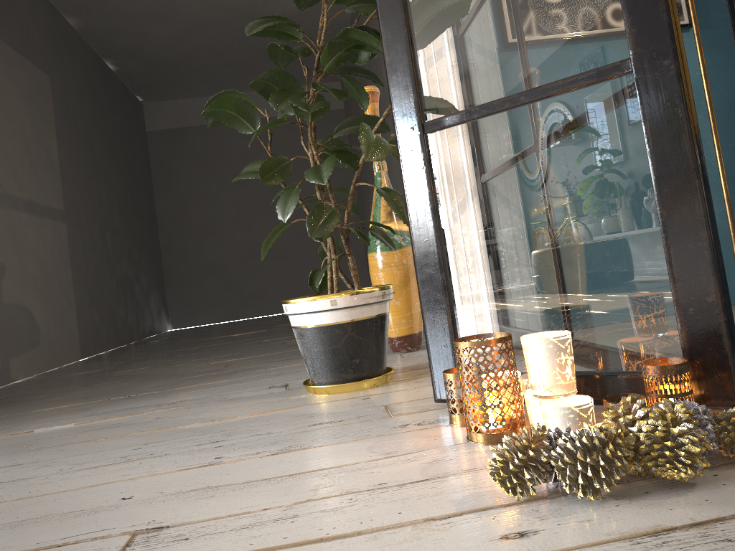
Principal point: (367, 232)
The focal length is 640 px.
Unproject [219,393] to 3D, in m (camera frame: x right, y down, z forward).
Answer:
(-0.52, 0.56, 2.21)

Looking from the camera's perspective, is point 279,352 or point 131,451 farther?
point 279,352

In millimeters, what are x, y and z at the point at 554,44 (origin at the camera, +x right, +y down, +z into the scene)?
(384, -387, 1306)

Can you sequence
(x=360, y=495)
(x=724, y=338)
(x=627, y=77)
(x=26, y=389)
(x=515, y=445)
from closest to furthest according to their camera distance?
(x=515, y=445) < (x=360, y=495) < (x=724, y=338) < (x=627, y=77) < (x=26, y=389)

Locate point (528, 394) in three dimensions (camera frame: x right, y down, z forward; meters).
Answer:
(0.28, 0.28, 1.10)

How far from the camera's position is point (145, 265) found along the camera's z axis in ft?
24.1

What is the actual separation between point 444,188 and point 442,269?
19 cm

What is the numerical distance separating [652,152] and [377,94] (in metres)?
1.63

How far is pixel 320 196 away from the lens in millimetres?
2042

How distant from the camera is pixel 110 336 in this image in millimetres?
5722

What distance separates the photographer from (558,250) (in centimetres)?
132

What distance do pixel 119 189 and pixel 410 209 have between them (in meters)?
5.84

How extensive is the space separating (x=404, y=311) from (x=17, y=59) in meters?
3.63

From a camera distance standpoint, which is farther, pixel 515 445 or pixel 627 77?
pixel 627 77

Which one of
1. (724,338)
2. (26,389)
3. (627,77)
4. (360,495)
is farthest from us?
(26,389)

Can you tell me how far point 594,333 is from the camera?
1.28 meters

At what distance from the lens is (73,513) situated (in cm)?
109

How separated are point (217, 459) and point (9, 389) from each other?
272 centimetres

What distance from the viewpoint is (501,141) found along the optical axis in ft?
4.55

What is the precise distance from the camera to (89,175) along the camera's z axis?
5.76 meters

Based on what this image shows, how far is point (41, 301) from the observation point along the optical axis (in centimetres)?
435

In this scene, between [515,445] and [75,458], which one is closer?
[515,445]

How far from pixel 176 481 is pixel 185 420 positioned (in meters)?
0.63
